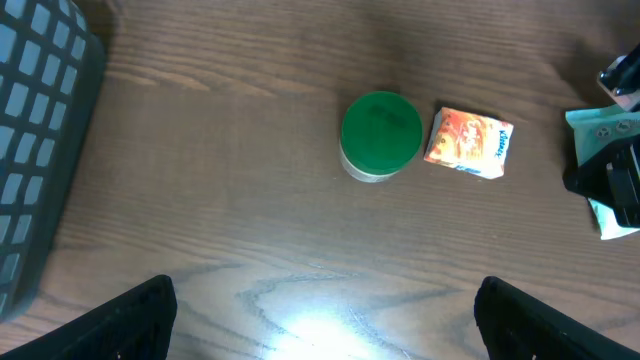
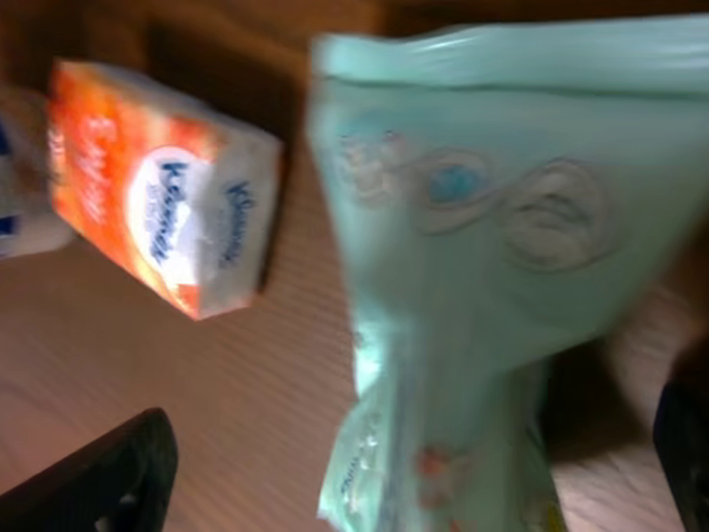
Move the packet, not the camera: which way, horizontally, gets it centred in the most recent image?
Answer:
right
